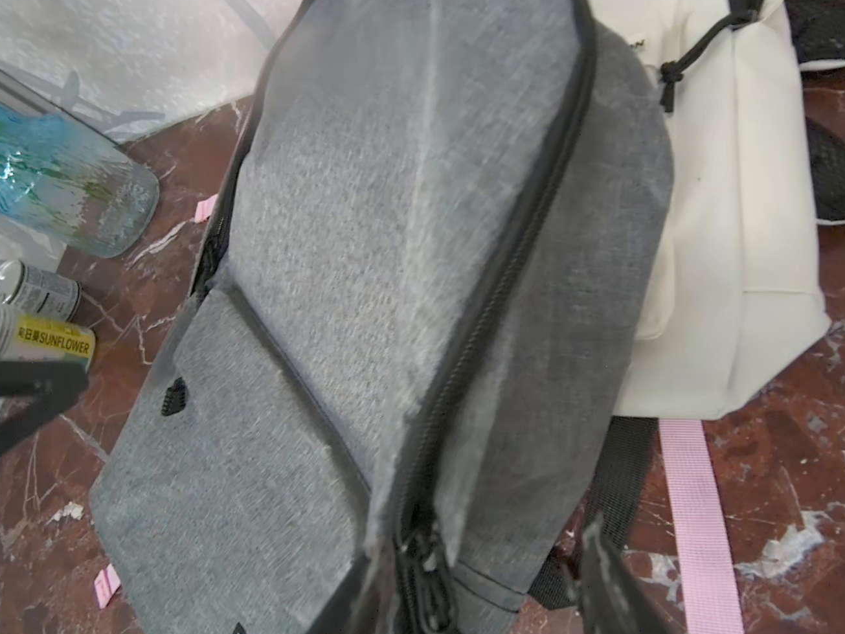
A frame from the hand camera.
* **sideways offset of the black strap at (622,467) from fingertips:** 8 centimeters to the right
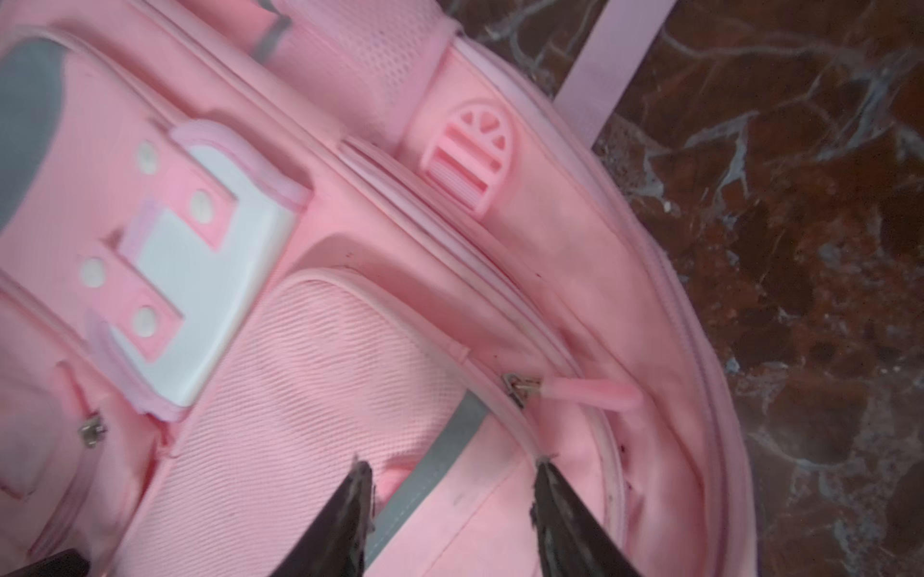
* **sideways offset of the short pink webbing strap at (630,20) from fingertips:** 8 centimeters to the right
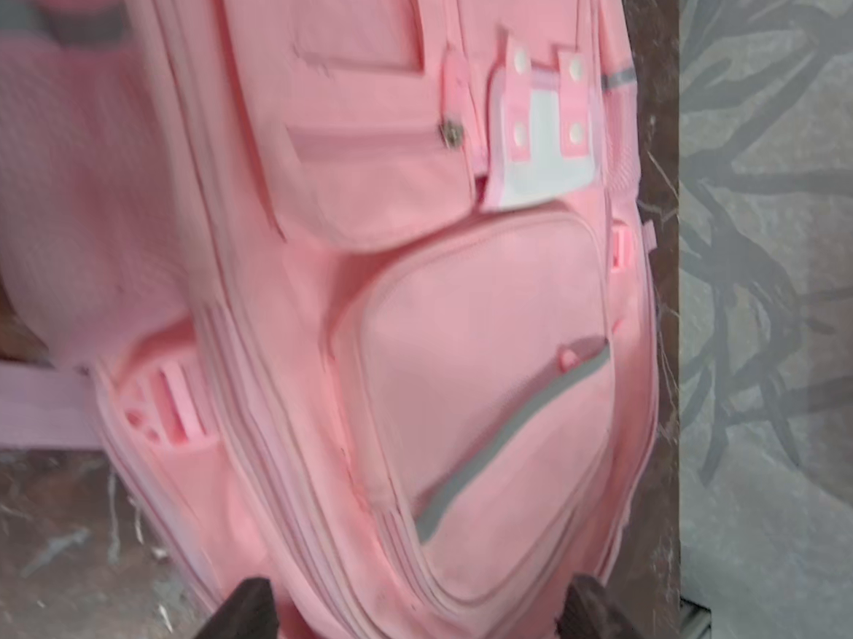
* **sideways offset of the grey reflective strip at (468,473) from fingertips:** 2 centimeters to the right
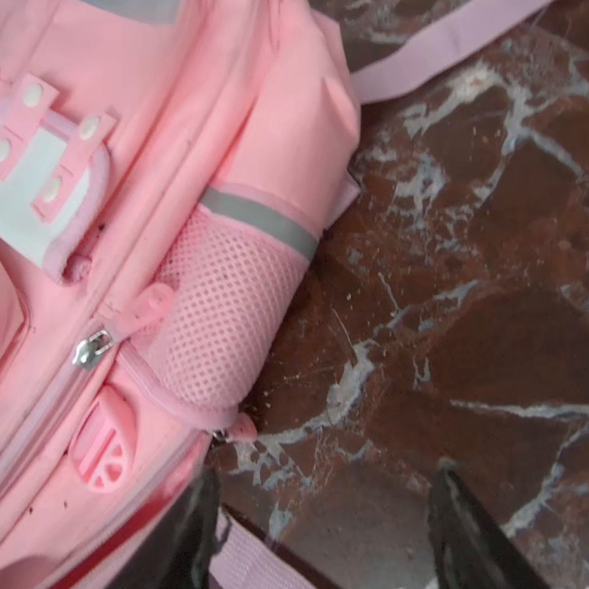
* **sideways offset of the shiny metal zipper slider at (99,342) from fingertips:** 9 centimeters to the left
